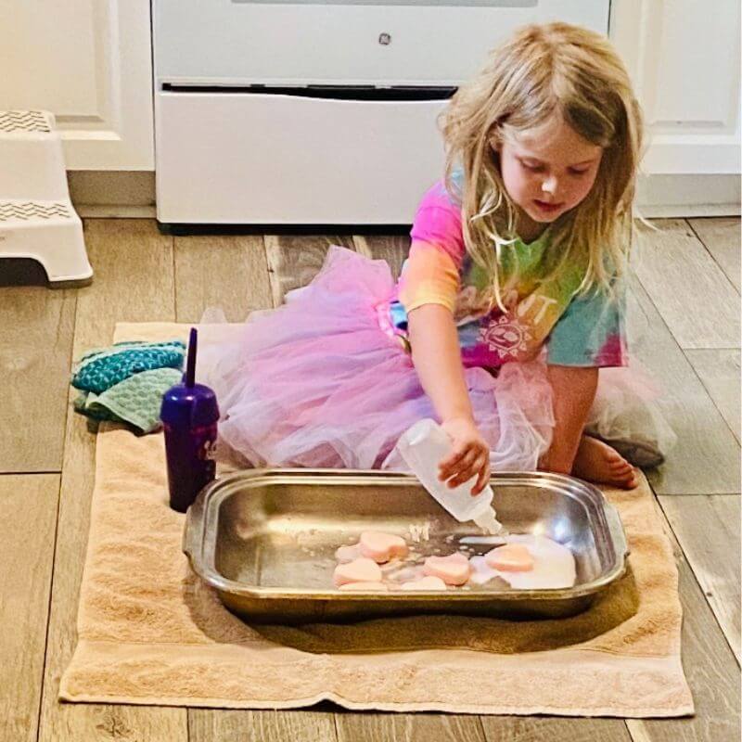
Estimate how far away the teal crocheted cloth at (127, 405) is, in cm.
178.7
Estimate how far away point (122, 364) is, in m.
1.843
